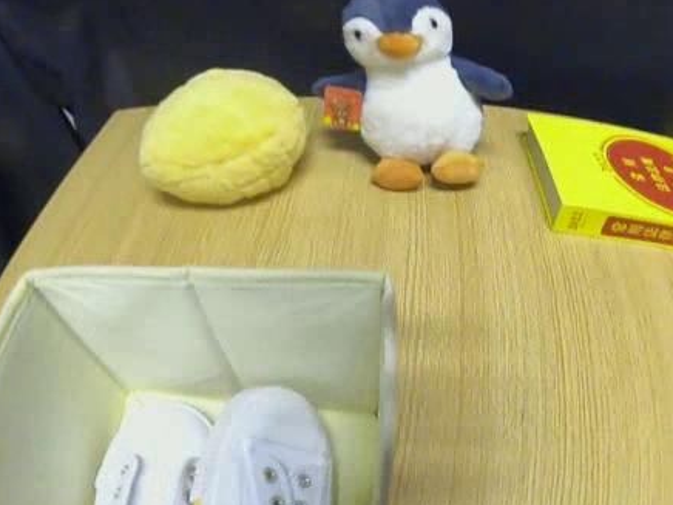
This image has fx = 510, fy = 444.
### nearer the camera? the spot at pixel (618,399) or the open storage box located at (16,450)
The open storage box located at (16,450).

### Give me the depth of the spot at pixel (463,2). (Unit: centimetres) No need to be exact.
The camera is 59cm from the spot at pixel (463,2).

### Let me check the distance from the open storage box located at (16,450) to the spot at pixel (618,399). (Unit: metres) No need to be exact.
Looks like 0.42m.

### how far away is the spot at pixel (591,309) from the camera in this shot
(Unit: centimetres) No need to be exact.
Its depth is about 41cm.

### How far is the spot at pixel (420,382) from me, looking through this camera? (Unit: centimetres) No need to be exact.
Roughly 37cm from the viewpoint.

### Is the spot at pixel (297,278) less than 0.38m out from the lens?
yes

